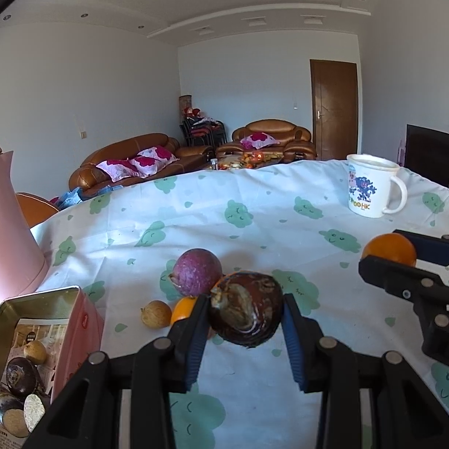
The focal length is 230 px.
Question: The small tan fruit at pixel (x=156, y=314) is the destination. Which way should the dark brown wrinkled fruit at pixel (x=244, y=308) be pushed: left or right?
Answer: Left

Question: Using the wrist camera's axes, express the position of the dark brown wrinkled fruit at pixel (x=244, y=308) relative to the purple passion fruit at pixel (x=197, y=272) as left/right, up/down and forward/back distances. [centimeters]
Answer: Right 4.2 cm, down 0.5 cm, back 9.3 cm

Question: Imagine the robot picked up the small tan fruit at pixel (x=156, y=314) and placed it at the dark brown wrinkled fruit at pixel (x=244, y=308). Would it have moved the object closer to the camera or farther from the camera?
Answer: Closer

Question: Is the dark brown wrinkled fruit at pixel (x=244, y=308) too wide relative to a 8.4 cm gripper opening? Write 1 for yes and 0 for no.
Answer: 0

